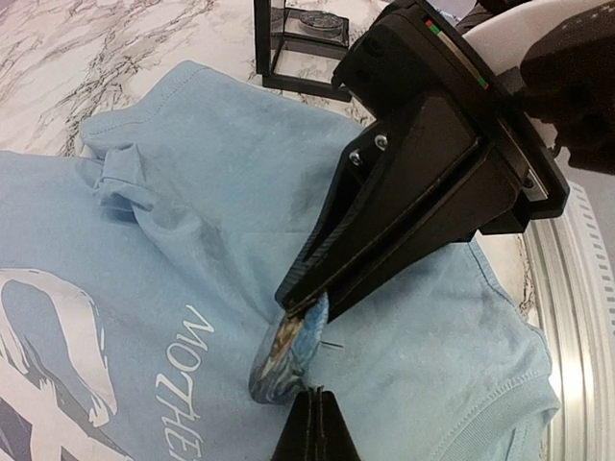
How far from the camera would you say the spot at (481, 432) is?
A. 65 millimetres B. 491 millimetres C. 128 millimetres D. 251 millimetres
C. 128 millimetres
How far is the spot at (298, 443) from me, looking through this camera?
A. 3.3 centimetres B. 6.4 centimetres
B. 6.4 centimetres
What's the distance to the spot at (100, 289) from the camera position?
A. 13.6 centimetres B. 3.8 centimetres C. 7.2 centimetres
A. 13.6 centimetres
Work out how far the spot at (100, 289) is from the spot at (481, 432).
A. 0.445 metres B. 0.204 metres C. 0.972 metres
B. 0.204 metres
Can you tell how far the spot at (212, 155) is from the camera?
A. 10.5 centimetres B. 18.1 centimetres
B. 18.1 centimetres
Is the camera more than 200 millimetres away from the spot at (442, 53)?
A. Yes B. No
B. No
